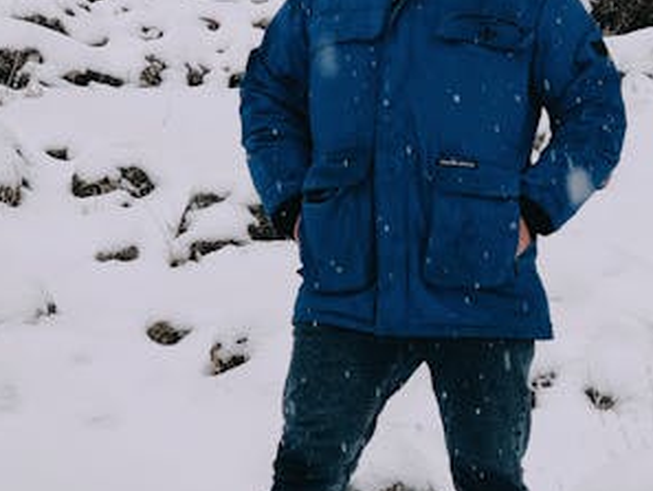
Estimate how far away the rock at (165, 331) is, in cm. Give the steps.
Edges: (147, 326), (181, 341)
Real size ≈ 14.7 cm
Apparent size = √((181 − 147)² + (341 − 326)²) = 37 px
Focal length ≈ 1120 px
Distance = focal length × real size / apparent size = 1120 × 14.7 / 37 = 445.0 cm
